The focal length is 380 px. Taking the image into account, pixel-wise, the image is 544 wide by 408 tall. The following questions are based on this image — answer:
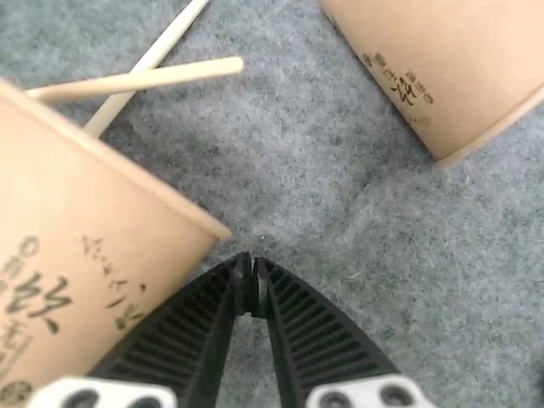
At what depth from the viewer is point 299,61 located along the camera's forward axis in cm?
16.2

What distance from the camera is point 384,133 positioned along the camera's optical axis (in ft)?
0.541

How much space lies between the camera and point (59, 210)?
0.073 meters

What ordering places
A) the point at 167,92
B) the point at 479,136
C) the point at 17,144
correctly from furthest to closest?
1. the point at 167,92
2. the point at 479,136
3. the point at 17,144

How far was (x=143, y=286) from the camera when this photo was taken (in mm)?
88

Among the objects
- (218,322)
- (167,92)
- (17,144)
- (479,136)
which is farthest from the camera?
(167,92)

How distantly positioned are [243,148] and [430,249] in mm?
87

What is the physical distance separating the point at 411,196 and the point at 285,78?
2.84 inches

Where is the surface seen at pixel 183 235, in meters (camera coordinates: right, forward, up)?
(-0.020, 0.090, -0.008)

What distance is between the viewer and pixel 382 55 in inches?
5.36

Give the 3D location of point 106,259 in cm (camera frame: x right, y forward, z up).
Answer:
(-3.3, 8.0, -1.2)

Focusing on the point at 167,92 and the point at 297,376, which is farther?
the point at 167,92

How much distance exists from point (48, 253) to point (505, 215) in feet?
0.576

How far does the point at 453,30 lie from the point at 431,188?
69 millimetres

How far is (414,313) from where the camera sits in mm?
154

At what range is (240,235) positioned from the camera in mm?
144

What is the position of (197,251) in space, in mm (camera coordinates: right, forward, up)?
(-18, 96, -13)

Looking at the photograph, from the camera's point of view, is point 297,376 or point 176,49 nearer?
point 297,376

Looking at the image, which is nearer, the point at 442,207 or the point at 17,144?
the point at 17,144

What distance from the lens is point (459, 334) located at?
0.157m

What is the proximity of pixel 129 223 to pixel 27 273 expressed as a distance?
0.79 inches

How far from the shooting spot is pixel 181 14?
14.8cm

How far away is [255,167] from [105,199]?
7.9 centimetres
